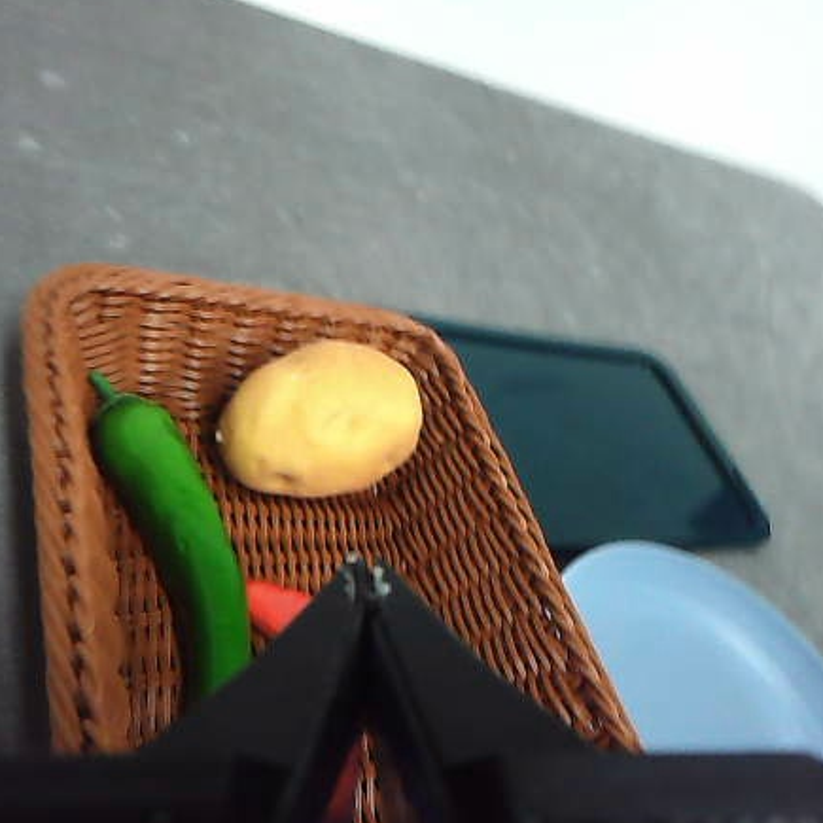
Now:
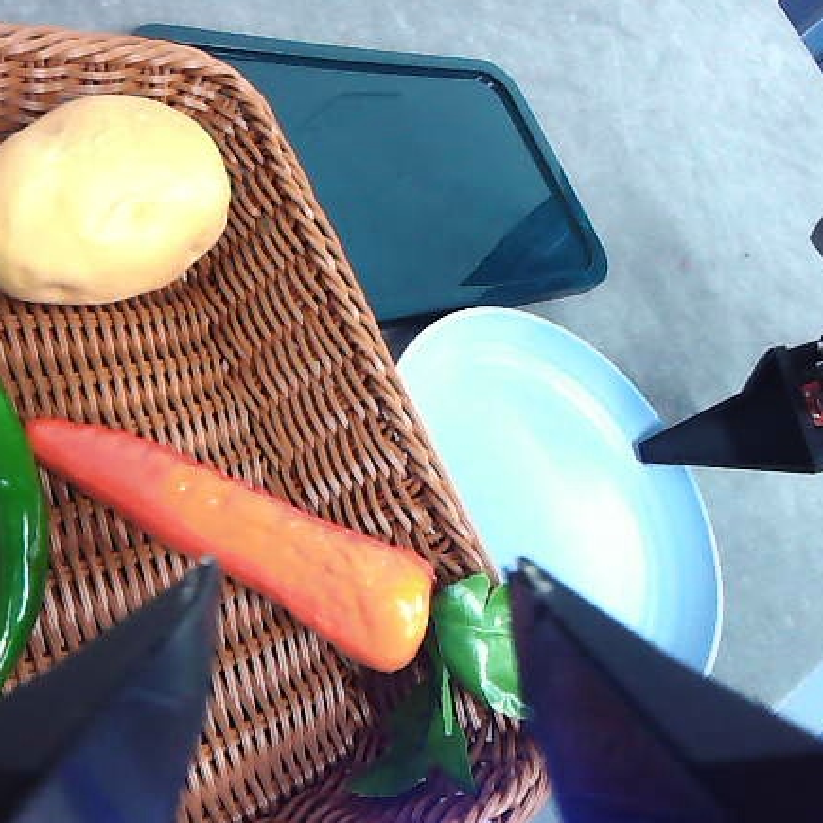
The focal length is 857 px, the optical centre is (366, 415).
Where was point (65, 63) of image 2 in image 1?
[308, 320]
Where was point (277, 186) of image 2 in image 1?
[460, 417]
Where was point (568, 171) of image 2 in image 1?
[725, 440]
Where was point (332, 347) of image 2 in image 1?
[500, 550]
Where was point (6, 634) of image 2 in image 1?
hidden
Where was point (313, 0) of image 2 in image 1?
[494, 297]
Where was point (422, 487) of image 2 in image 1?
[583, 682]
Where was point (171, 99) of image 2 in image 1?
[382, 351]
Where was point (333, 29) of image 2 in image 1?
[510, 318]
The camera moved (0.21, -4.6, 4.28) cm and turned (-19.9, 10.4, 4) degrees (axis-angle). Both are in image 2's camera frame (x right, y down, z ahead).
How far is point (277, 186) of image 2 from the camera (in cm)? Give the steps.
In image 1: (460, 417)
Lens distortion: small
Without the rotation = (460, 417) rotated by (19.9, -10.4, -4) degrees = (292, 105)
Shift in y = 105 − 186 = -81 px
Pixels from centre = 105 − 415 = -310 px
Depth = (focal length × move down − pixels from centre × move ahead) ÷ shift = (857 × (-4.6) − (-310) × 4.28) ÷ (-81) = (-3942.2 − (-1326.8)) ÷ (-81) = -2615.4 ÷ (-81) = 32.3 cm
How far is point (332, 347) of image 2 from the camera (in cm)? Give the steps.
In image 1: (500, 550)
Lens distortion: small
Without the rotation = (500, 550) rotated by (19.9, -10.4, -4) degrees = (341, 245)
Shift in y = 245 − 347 = -102 px
Pixels from centre = 245 − 415 = -170 px
Depth = (focal length × move down − pixels from centre × move ahead) ÷ shift = (857 × (-4.6) − (-170) × 4.28) ÷ (-102) = (-3942.2 − (-727.6)) ÷ (-102) = -3214.6 ÷ (-102) = 31.5 cm
